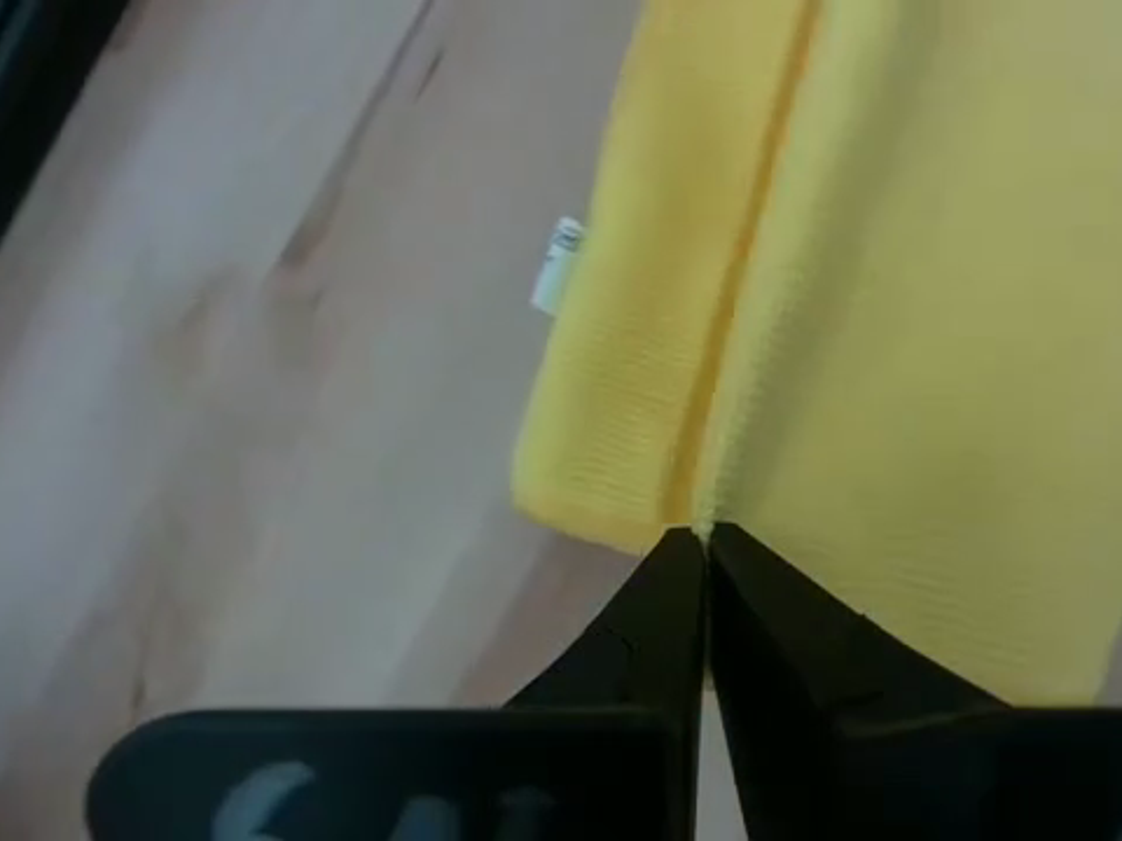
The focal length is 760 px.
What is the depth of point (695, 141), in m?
0.155
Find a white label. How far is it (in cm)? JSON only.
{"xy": [566, 234], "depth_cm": 17.5}
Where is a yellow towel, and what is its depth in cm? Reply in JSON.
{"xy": [1003, 300], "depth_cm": 14.5}
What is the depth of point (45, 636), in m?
0.207
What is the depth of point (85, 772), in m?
0.199
